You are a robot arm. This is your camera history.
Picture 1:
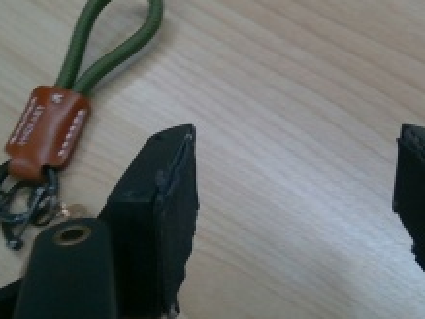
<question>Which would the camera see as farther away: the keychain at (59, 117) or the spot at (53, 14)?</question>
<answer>Probably the spot at (53, 14).</answer>
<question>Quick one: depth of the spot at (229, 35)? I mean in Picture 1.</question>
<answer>Approximately 0.199 m.</answer>
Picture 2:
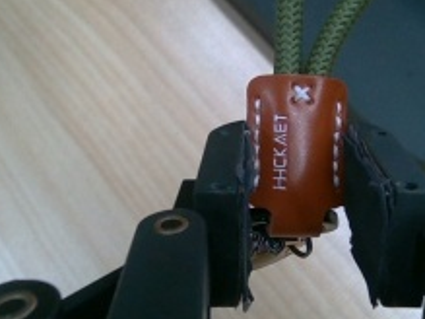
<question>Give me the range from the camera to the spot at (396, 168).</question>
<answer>0.078 m from the camera.</answer>
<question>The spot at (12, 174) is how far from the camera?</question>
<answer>It's 0.269 m away.</answer>
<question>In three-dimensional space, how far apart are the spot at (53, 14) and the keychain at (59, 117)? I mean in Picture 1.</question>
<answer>It's about 0.069 m.</answer>
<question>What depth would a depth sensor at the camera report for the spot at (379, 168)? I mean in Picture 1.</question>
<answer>The camera is 0.165 m from the spot at (379, 168).</answer>
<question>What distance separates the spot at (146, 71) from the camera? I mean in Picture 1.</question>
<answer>Roughly 0.198 m from the viewpoint.</answer>
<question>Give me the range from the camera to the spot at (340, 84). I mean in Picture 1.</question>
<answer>Estimated at 0.181 m.</answer>
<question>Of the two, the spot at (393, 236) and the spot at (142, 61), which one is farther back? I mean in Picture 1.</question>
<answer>The spot at (142, 61), I'd say.</answer>
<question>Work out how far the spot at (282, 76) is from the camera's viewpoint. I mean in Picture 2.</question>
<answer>0.094 m from the camera.</answer>
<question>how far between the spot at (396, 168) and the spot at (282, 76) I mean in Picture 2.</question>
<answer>About 0.033 m.</answer>
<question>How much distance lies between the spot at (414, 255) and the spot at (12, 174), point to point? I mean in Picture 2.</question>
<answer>Roughly 0.249 m.</answer>
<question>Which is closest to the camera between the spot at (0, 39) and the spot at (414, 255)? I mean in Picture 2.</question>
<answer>The spot at (414, 255), I think.</answer>
